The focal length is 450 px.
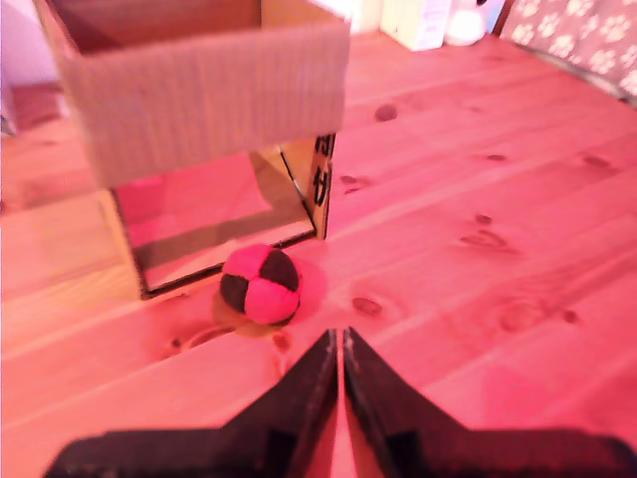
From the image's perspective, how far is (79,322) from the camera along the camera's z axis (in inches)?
12.00

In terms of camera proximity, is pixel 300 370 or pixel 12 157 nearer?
pixel 300 370

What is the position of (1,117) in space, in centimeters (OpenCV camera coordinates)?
(-31.2, -12.3, 43.9)

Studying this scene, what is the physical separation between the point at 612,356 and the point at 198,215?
32.4cm

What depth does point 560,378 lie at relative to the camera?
0.297 metres

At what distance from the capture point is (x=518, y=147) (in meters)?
0.492

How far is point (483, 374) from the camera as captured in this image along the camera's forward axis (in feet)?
0.968

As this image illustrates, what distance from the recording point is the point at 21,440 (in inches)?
9.81

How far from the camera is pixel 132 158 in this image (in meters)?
0.234

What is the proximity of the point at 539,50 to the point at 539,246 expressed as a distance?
17.30 inches

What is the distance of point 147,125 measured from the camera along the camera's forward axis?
227 millimetres

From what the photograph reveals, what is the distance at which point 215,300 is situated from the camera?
324 millimetres

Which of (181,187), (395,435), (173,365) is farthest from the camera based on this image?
(181,187)

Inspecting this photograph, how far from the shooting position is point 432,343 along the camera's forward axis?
31.0 centimetres

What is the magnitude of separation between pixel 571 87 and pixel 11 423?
0.696 meters

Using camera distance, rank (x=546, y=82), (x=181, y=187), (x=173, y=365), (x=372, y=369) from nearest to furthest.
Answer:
1. (x=372, y=369)
2. (x=173, y=365)
3. (x=181, y=187)
4. (x=546, y=82)

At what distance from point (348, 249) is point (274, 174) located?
0.101m

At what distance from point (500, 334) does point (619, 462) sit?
282 mm

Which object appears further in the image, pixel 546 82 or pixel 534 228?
pixel 546 82

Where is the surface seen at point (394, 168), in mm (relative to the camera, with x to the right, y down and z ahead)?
(74, -75, 452)

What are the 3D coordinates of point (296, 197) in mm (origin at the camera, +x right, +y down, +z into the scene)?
(-22, -40, 393)

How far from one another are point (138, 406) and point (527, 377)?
0.244 m

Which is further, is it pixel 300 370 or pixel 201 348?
pixel 201 348
